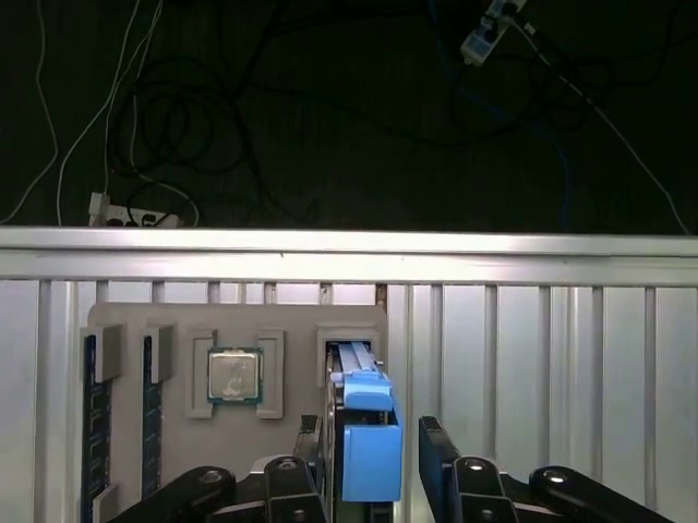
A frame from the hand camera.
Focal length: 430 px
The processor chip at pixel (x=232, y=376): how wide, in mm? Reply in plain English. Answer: Measured across, the processor chip at pixel (x=232, y=376) comes to 35 mm.
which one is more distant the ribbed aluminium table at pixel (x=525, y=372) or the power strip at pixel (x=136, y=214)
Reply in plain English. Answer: Between the ribbed aluminium table at pixel (x=525, y=372) and the power strip at pixel (x=136, y=214), the object deeper in the scene is the power strip.
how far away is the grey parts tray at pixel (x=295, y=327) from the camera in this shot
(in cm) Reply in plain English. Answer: From the viewpoint of this photo, the grey parts tray at pixel (x=295, y=327) is 30.2 cm away.
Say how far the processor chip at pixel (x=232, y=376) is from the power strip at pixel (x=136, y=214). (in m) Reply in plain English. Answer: The direct distance between the processor chip at pixel (x=232, y=376) and the power strip at pixel (x=136, y=214) works out to 0.970 m.
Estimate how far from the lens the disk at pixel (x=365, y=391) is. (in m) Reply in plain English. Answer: The distance from the camera to the disk at pixel (x=365, y=391) is 0.148 m.
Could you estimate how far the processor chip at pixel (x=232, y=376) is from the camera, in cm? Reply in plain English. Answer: The distance from the camera to the processor chip at pixel (x=232, y=376) is 28.8 cm.
